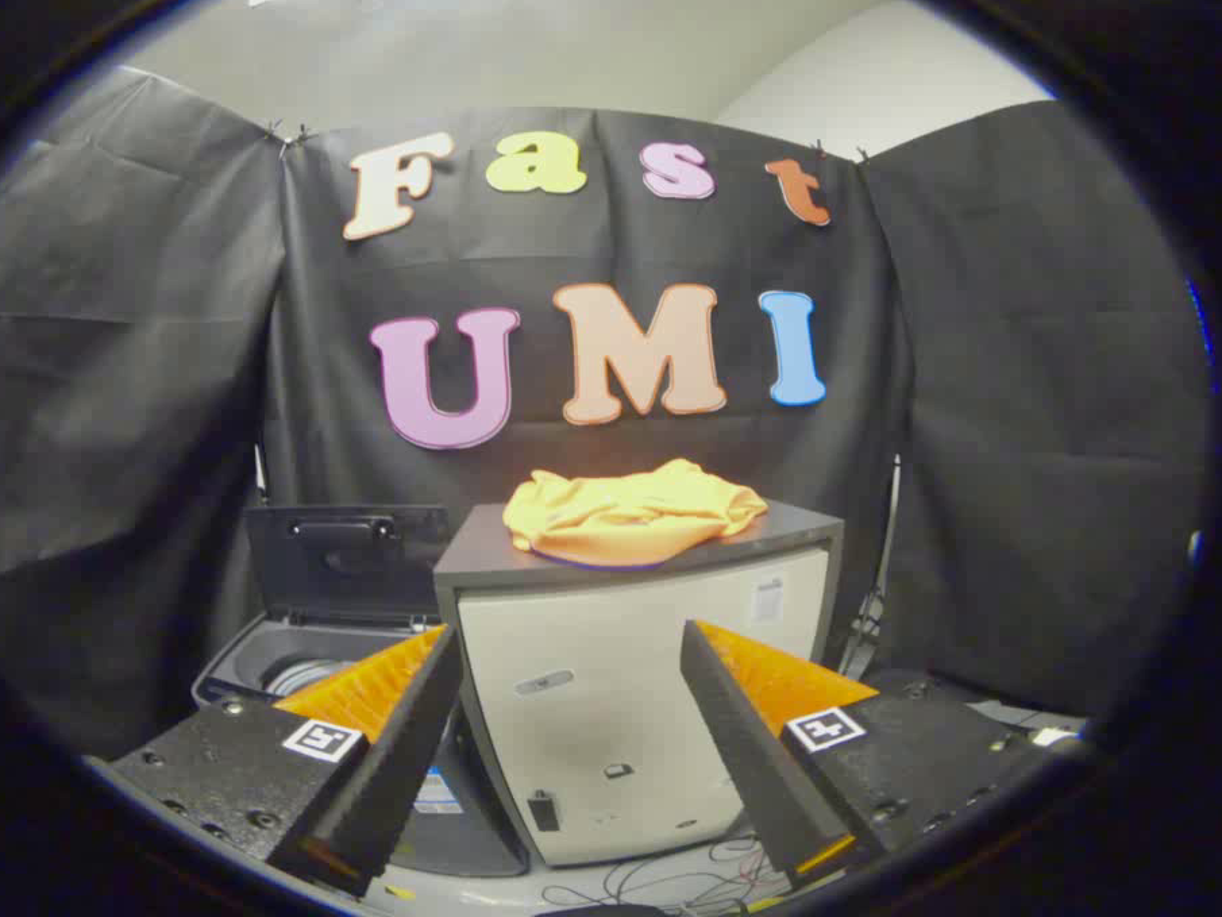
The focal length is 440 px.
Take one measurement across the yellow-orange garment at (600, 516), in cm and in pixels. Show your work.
True size ≈ 23.0 cm
Edge pixels: (507, 525), (764, 503)
Size in pixels = √((764 − 507)² + (525 − 503)²) = 258 px
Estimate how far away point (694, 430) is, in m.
0.832
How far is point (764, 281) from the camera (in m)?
0.819
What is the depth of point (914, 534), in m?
0.885
